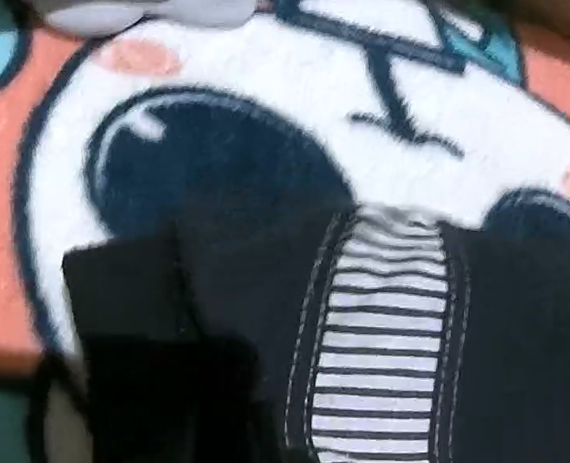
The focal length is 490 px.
Query: How far apart, point to point, are point (315, 127) and point (462, 166) (inches)?
Result: Roughly 2.8 in.
Query: How far into the scene is point (462, 166), counting from the camera (inches)?
Result: Roughly 8.4 in.
Query: Estimate how far from the lens point (57, 200) is. Give it in inches.
Result: Roughly 6.3 in.
Query: Is point (167, 449) at less than 7 in from the camera? Return a boolean.
Result: True
Query: Depth check: which is nearer the camera, point (156, 198) or point (315, 127)?
Result: Point (156, 198).
Query: What's the z-distance of point (543, 216) from the camera (inches)?
Result: Roughly 8.5 in.
Query: Report the depth value at point (207, 74). Give it in inches.
Result: Roughly 7.9 in.
Query: How far do you reckon point (207, 74) is from point (57, 200) (inches)?
Result: Roughly 3.4 in.
